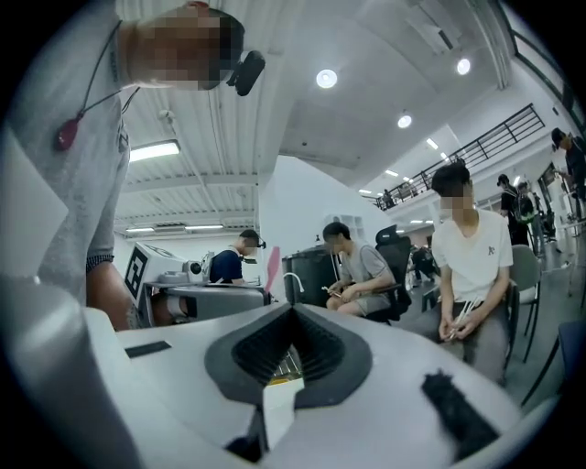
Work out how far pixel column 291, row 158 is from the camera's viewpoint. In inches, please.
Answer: I'd estimate 129.8 in.
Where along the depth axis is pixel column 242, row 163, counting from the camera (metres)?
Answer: Somewhere near 2.063 m.
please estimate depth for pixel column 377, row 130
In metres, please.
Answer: The depth is 4.236 m.
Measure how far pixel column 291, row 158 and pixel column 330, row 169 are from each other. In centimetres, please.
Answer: About 361.6 cm.
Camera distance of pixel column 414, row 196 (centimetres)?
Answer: Somewhere near 467.8 cm.
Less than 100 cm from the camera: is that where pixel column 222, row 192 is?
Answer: nope
